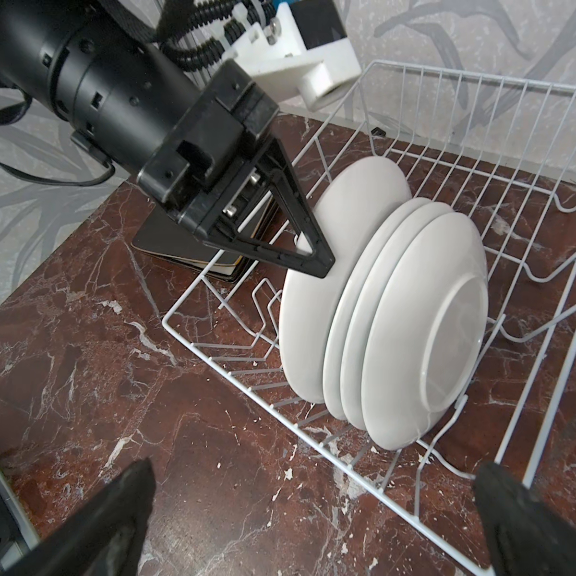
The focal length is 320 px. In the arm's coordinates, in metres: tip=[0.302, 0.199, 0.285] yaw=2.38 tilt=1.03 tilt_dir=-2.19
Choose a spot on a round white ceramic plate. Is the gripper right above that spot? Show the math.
Round white ceramic plate: pixel (367, 190)
Going straight down, the gripper lands at: (369, 494)
Gap right in the image ≈ 0.030 m
Gap up in the image ≈ 0.178 m
Image right, in the arm's axes = (cos(yaw), sin(yaw)) = (cos(2.38), sin(2.38)) = (-0.724, 0.690)
Image up, in the arm's axes = (-sin(yaw), cos(yaw)) = (-0.690, -0.724)
Move = gap right × image right + gap up × image up = 0.030 × (-0.724, 0.690) + 0.178 × (-0.690, -0.724) = (-0.145, -0.108) m
Goal = tip + move = (0.302, 0.199) + (-0.145, -0.108) = (0.157, 0.091) m
Length of the move = √((-0.145)² + (-0.108)²) = 0.181 m
Lined up (within 0.02 m)? 0.181 ≥ 0.02, so no
